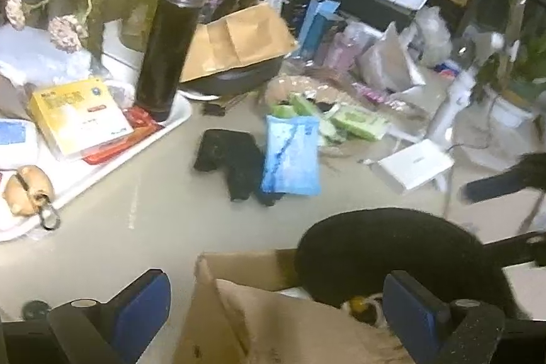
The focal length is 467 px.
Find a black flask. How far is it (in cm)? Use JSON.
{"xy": [171, 42], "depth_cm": 60.2}
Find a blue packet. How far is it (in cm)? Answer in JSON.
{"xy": [292, 155], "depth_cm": 64.3}
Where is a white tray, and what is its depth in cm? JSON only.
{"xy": [156, 136], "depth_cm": 62.0}
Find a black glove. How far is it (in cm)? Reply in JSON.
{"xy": [234, 165], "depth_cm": 63.2}
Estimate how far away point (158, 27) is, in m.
0.589
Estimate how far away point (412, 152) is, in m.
0.821
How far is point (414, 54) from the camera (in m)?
1.262
